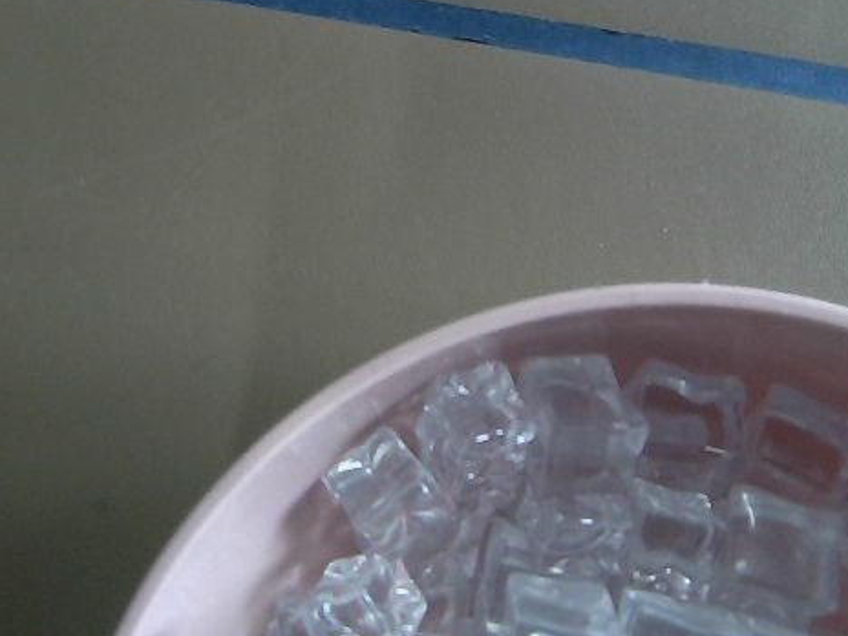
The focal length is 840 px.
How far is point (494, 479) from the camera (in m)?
0.183
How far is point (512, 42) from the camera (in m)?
0.242
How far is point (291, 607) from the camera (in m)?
0.188
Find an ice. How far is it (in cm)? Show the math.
Location: (808, 450)
Endpoints: (787, 495), (820, 404)
Span in the image = √((820 - 787)² + (495 - 404)²) = 97 px
True span ≈ 2.1 cm
Distance = focal length × true span / span in the image = 840 × 2.1 / 97 = 18.2 cm
